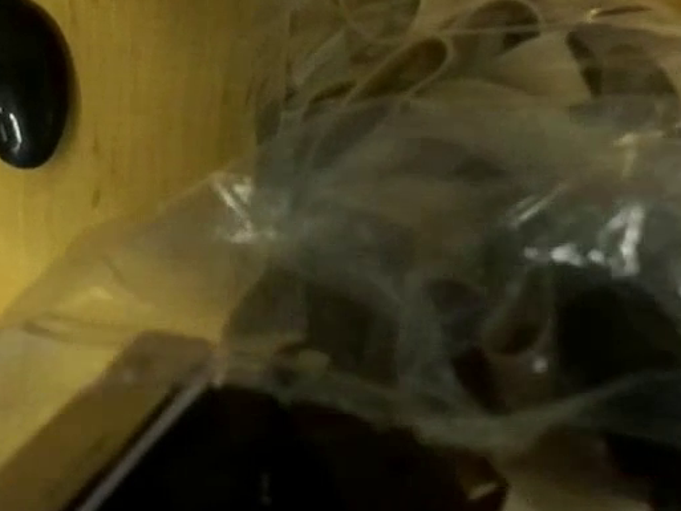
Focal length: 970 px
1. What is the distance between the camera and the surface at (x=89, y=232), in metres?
0.35 metres
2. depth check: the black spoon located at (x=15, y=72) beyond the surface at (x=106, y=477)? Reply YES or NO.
YES
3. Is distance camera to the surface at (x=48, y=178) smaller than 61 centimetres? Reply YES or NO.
YES
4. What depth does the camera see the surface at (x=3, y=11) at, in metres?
0.28 metres
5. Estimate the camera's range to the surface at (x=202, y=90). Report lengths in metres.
0.30 metres
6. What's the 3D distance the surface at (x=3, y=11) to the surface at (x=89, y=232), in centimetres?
9 centimetres
